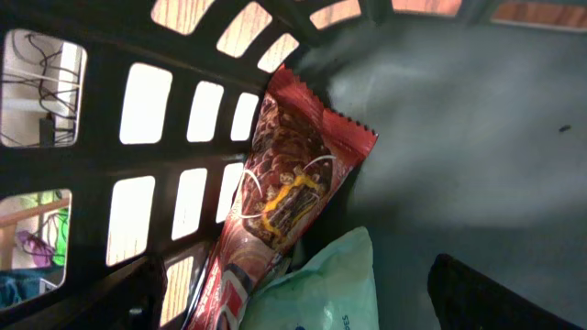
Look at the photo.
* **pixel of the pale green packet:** (326, 289)
